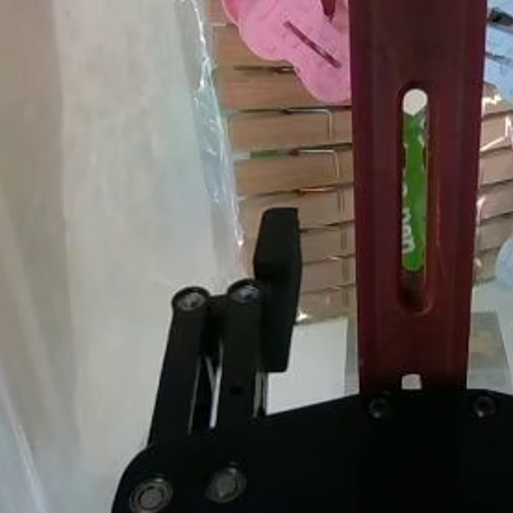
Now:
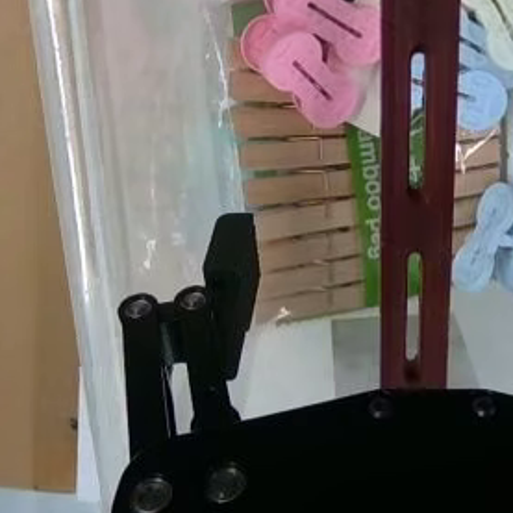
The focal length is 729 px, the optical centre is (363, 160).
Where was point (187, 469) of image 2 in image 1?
on the gripper
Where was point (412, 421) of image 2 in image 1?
on the gripper
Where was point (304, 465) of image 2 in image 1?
on the gripper
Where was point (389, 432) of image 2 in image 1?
on the gripper
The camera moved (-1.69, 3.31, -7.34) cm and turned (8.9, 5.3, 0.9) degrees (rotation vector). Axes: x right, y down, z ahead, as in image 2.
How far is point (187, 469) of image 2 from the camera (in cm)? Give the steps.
In image 1: it moves with the camera, so can't triangulate
Depth by eye ≈ 11.2 cm
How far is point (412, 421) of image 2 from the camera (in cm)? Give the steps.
In image 1: it moves with the camera, so can't triangulate
Depth by eye ≈ 12.0 cm
